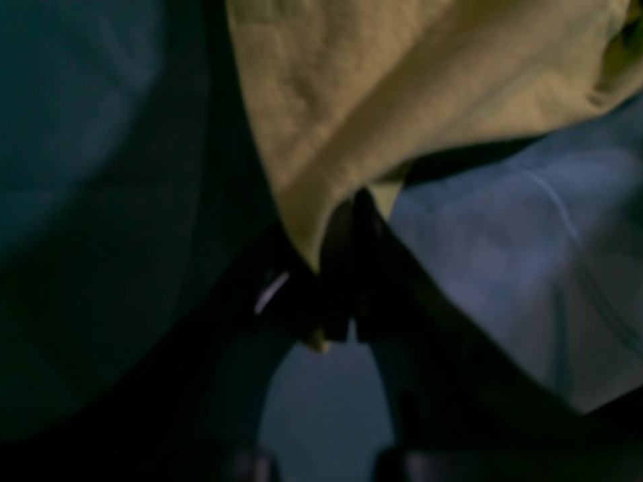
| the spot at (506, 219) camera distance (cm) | 21.7 |
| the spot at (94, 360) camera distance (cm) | 14.3 |
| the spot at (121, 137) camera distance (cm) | 15.2 |
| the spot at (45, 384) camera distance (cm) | 13.8 |
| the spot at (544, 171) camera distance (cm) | 23.0 |
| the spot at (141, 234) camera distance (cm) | 15.2 |
